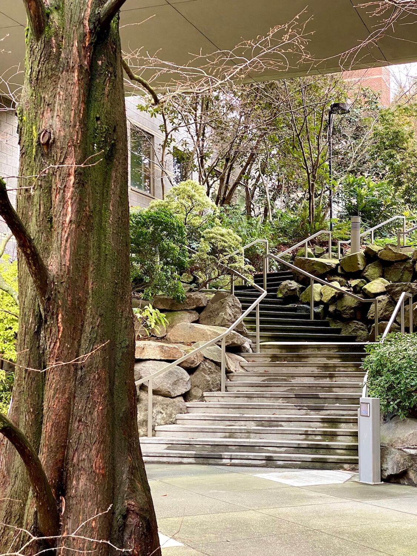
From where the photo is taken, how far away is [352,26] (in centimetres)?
804

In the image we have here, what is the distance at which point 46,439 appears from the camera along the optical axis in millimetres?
2859

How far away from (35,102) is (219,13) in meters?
5.35

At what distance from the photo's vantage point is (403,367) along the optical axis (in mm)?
7258

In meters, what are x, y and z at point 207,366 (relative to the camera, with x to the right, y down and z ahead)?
(-0.03, 1.57, 10.94)

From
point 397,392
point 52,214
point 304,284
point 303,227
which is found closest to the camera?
point 52,214

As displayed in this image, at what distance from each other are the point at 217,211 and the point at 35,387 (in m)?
11.4

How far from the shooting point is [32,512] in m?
2.80

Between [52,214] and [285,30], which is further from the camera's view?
[285,30]

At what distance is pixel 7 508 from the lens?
9.52 feet

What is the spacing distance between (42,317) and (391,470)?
17.2 ft

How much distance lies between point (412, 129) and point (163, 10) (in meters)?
19.1

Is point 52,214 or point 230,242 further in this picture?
point 230,242

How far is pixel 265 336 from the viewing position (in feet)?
44.5

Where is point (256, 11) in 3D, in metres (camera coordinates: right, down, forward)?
(0.61, -3.38, 7.78)

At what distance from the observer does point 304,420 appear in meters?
9.10

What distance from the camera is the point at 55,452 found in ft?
9.33

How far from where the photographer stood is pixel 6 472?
2.99 meters

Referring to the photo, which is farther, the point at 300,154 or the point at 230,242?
the point at 300,154

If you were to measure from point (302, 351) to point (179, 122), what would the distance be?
8.96m

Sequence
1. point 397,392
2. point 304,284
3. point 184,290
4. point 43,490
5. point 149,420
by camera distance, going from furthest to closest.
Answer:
point 304,284
point 184,290
point 149,420
point 397,392
point 43,490

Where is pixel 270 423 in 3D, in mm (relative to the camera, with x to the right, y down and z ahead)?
(936, 2188, 9234)

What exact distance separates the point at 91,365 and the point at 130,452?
50 centimetres
